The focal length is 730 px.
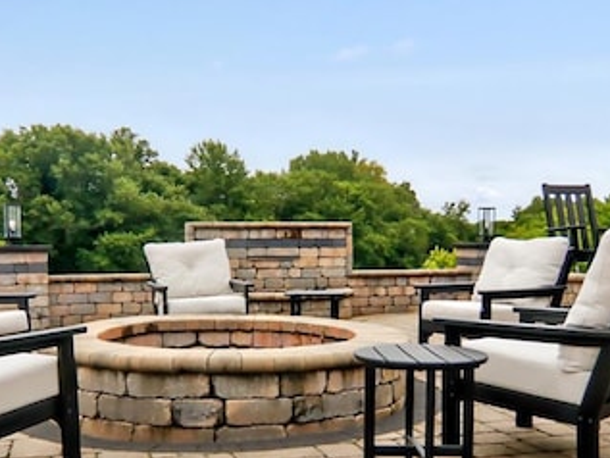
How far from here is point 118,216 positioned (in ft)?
74.5

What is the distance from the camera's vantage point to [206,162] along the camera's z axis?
27833mm

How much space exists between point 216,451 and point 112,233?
20.4 meters

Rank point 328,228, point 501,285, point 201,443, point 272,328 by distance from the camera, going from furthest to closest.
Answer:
point 328,228 → point 501,285 → point 272,328 → point 201,443

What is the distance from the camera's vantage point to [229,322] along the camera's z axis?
15.0 feet

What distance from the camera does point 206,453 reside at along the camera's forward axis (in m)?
3.01

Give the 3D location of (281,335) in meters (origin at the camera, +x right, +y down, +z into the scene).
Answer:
(-0.15, 0.67, 4.54)

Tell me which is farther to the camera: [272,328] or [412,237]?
[412,237]

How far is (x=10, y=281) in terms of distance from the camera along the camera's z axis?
7598 mm

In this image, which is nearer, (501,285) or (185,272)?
(501,285)

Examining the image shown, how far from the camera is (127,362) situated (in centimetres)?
323

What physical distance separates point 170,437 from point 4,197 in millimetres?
21412

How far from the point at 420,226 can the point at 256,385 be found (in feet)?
87.5

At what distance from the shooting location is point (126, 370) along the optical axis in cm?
327

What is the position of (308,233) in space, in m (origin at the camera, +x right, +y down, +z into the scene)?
(0.04, 0.07, 9.03)

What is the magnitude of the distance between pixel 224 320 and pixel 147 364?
1.39m

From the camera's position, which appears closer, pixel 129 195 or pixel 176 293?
pixel 176 293

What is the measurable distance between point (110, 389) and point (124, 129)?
980 inches

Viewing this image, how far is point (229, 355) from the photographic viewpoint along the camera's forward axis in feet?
10.6

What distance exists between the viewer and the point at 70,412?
270cm

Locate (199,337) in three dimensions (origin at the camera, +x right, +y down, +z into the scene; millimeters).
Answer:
(-670, 689, 4552)

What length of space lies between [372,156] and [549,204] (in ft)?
97.1

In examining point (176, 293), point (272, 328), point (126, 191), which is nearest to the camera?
point (272, 328)
